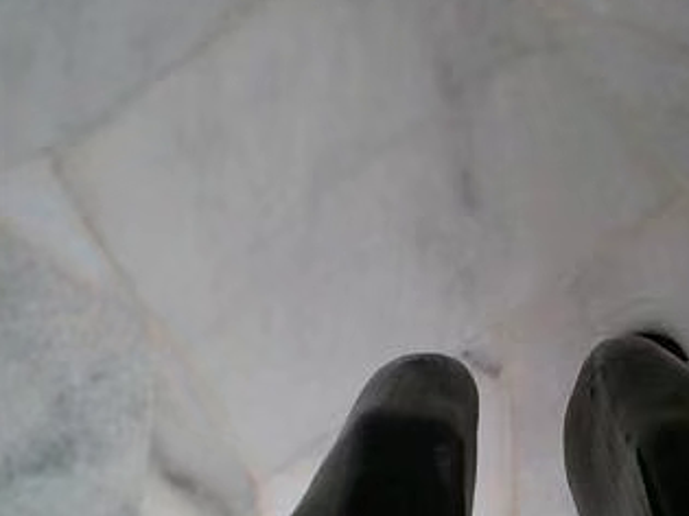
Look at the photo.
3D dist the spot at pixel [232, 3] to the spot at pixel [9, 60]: 20.2 centimetres.
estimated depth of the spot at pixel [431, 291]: 67.9 centimetres.
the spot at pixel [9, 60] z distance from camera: 79.6 centimetres.
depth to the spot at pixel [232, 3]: 74.4 centimetres.
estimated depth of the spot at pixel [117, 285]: 75.3 centimetres.
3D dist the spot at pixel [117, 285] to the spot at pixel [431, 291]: 26.4 centimetres.
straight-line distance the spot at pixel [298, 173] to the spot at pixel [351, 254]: 7.8 centimetres.
